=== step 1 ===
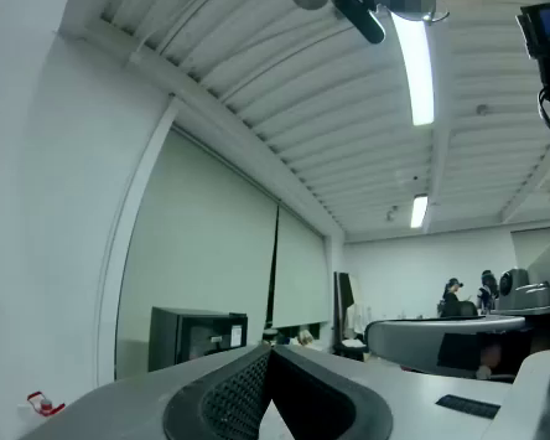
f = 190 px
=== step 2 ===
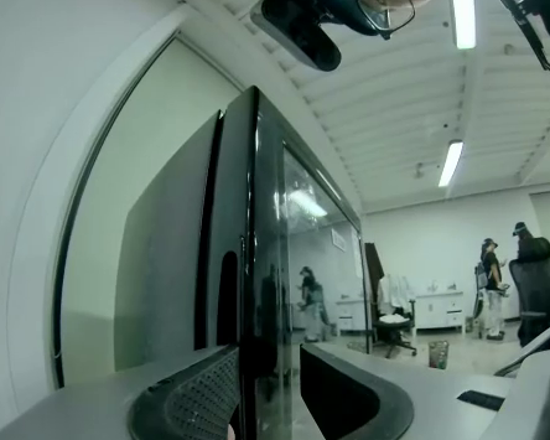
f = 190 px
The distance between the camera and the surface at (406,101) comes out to 1.99 m.
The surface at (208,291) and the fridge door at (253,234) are 0.05 m apart.
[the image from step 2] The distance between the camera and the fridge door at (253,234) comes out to 0.11 m.
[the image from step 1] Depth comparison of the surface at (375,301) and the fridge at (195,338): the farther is the surface at (375,301).
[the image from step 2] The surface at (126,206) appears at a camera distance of 0.64 m.
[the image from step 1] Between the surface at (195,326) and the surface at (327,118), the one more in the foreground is the surface at (195,326).
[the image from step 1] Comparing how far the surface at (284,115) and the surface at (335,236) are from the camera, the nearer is the surface at (284,115).
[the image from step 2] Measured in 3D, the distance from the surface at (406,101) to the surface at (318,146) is 1.33 m.
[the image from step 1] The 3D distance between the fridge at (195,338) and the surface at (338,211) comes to 3.55 m.
